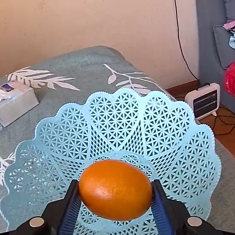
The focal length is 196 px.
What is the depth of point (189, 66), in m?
1.46
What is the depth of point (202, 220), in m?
0.07
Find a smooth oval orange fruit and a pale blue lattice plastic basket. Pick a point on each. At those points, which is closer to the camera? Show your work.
Smooth oval orange fruit: pixel (115, 189), depth ≈ 10.0 cm
Pale blue lattice plastic basket: pixel (52, 157), depth ≈ 24.0 cm
Depths: 10.0 < 24.0
Closer: smooth oval orange fruit
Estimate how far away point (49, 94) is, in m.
0.40
